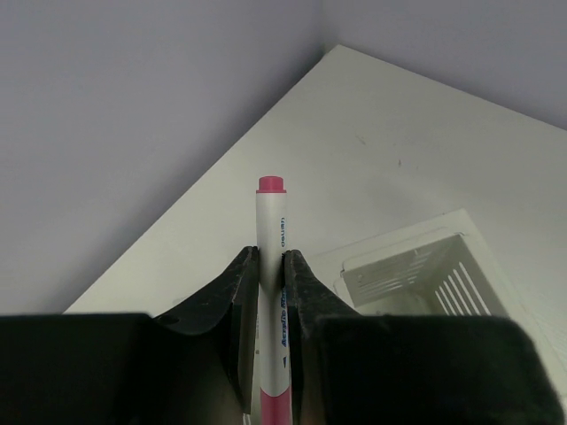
- range to the white pen at [270, 221] (cm): 14.4
- the point at [460, 249] depth (from camera) (cm): 20.9
- the white slotted box at [416, 270] depth (from camera) (cm): 24.0
- proximity winner the point at [143, 252] vs the point at [219, 390]: point at [219, 390]
- depth difference (the point at [445, 125] farther than the point at [117, 17]) (cm): 12.8
- the point at [422, 68] depth estimate (cm): 44.5
- range to the point at [67, 212] (cm): 32.9
- real distance the point at [67, 212] to the white pen at [270, 221] (cm): 27.5
